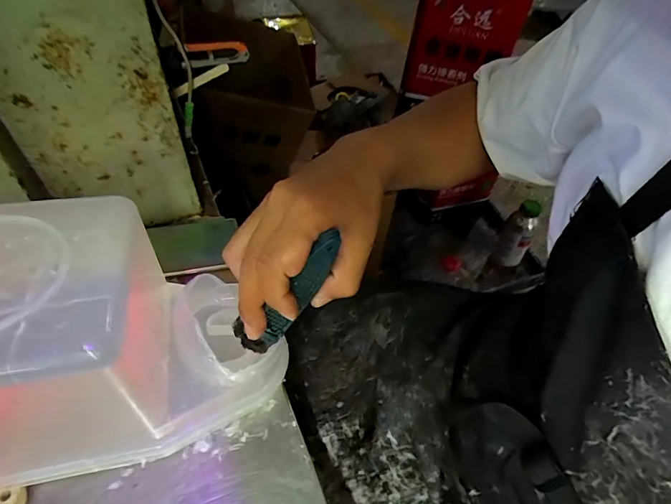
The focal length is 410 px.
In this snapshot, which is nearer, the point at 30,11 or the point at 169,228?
the point at 30,11

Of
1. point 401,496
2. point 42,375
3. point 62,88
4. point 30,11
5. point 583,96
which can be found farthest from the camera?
point 401,496

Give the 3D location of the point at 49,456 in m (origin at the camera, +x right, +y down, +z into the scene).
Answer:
(-0.209, 0.149, 0.297)

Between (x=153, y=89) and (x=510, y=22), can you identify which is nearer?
(x=153, y=89)

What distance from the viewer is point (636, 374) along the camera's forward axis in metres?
0.21

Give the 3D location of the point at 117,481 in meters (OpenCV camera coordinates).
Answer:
(-0.171, 0.180, 0.319)

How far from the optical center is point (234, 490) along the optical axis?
32.0cm

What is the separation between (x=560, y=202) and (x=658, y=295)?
0.407 feet

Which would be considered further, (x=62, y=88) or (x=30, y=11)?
(x=62, y=88)

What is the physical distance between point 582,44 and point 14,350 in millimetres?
400

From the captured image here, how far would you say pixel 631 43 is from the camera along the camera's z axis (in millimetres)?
235

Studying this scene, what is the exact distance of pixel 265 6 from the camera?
223.1 cm

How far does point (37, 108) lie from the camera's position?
33.9cm

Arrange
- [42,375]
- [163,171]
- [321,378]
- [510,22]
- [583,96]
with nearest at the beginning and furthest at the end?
[42,375], [583,96], [163,171], [321,378], [510,22]

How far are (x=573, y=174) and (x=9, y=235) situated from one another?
1.250ft

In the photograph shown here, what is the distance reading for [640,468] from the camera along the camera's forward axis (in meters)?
0.21

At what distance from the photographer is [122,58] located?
1.107 ft

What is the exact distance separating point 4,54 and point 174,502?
0.36 meters

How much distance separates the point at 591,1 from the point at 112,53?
365mm

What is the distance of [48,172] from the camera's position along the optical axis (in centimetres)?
38.1

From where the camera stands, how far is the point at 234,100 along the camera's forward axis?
732 mm

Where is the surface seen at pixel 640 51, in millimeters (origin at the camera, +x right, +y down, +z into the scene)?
(171, -112, 228)

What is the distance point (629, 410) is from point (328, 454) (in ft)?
0.97
